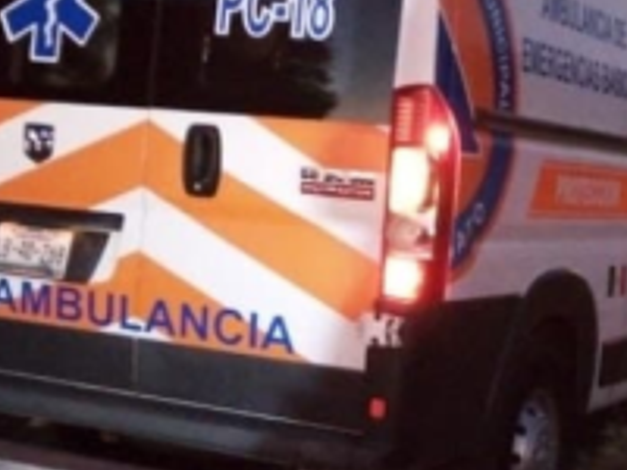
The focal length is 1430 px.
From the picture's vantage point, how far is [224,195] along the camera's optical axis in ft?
16.1

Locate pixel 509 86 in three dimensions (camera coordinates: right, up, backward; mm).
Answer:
(698, 531, -5059)

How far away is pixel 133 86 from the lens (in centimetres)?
508

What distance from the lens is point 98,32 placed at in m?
5.17

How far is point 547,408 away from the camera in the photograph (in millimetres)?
5757

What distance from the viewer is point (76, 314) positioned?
5.19 meters

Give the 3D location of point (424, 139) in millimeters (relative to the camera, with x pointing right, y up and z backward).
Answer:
(355, 305, -4551)

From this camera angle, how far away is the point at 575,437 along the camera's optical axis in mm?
5915

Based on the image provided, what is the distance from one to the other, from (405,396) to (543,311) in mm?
980

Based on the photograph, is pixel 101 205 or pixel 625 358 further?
pixel 625 358

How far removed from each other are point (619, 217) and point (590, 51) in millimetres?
815

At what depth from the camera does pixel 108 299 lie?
5.12 metres

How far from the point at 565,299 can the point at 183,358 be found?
1570mm

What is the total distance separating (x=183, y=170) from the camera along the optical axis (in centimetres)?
497

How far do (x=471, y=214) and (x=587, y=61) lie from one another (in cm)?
130

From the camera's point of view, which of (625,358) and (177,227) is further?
(625,358)

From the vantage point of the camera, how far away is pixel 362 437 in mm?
4721

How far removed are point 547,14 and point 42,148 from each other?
1.93 m

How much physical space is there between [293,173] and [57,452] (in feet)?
4.57

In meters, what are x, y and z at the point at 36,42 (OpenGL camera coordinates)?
(-1.00, 0.70, -5.29)

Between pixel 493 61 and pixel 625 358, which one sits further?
pixel 625 358
